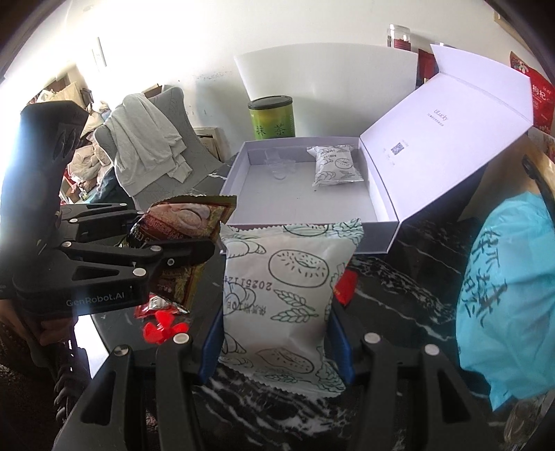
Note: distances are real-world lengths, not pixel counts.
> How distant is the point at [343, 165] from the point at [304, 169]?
Around 8.7 cm.
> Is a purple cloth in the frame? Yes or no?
No.
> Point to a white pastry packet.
[284, 305]
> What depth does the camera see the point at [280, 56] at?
Around 28.6 cm.
